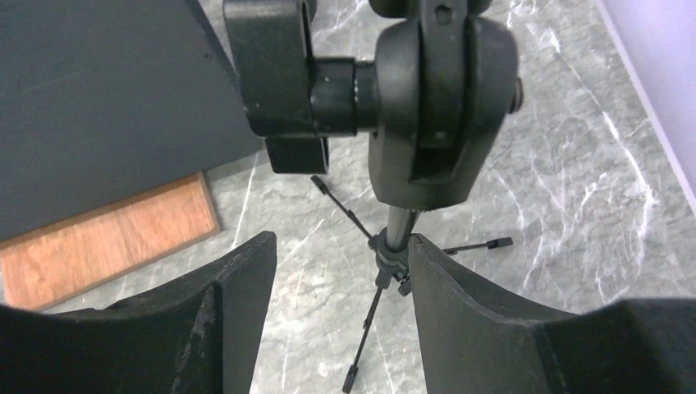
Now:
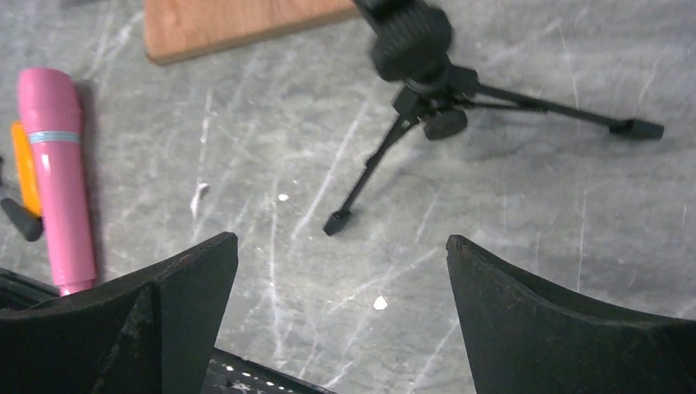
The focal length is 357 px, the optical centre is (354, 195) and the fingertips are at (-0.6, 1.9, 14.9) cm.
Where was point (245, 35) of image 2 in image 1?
[110, 275]
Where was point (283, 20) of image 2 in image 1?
[140, 257]
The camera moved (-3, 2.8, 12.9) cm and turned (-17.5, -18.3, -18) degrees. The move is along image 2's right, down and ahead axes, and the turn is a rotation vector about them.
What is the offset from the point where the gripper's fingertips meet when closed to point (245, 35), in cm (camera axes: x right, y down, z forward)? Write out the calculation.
Match in image 1: (110, 275)
Lens distortion: small
Without the rotation = (110, 275) rotated by (17.5, 18.3, 18) degrees = (255, 110)
Parallax in y = 110 - 35 = 75 px
Pixels from centre = 110 - 195 = -85 px
Depth = (focal length * move down - pixels from centre * move ahead) / parallax = (357 * 2.8 - (-85) * 12.9) / 75 = (999.6 - (-1096.5)) / 75 = 2096.1 / 75 = 27.9 cm
Right of the camera = (x - centre x) * depth / focal length = (245 - 354) * 27.9 / 357 = -8.5 cm
Down from the camera = (y - centre y) * depth / focal length = (35 - 195) * 27.9 / 357 = -12.5 cm
Offset = (right, down, depth) - fingertips = (-8.5, -12.5, 27.9) - (-0.6, 1.9, 14.9) = (-7.9, -14.4, 13.0) cm
Would closing now pinch that exact spot? no
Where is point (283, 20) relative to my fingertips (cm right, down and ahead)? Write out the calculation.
Match in image 1: (140, 257)
Lens distortion: small
Without the rotation = (140, 257) rotated by (17.5, 18.3, 18) degrees = (279, 102)
Parallax in y = 102 - 20 = 82 px
Pixels from centre = 102 - 195 = -93 px
Depth = (focal length * move down - pixels from centre * move ahead) / parallax = (357 * 2.8 - (-93) * 12.9) / 82 = (999.6 - (-1199.7)) / 82 = 2199.3 / 82 = 26.8 cm
Right of the camera: about -5.4 cm
Down from the camera: about -13.3 cm
Offset = (right, down, depth) - fingertips = (-5.4, -13.3, 26.8) - (-0.6, 1.9, 14.9) = (-4.8, -15.2, 11.9) cm
Would closing now pinch that exact spot? no
